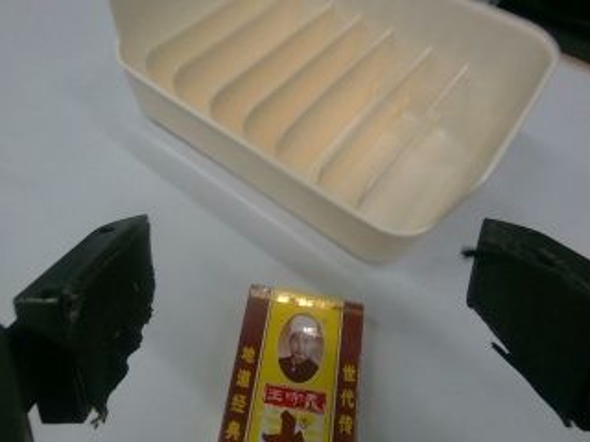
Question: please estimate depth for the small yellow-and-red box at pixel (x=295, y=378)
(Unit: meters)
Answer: 0.184 m.

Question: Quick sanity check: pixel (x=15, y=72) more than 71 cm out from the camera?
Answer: Nope.

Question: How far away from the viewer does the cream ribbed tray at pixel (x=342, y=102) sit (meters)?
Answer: 0.254 m.

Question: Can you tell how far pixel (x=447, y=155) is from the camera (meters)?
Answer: 0.289 m.

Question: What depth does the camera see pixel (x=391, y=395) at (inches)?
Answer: 8.2 in.

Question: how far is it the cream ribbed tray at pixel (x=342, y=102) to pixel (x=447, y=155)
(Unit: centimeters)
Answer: 9.0 cm.

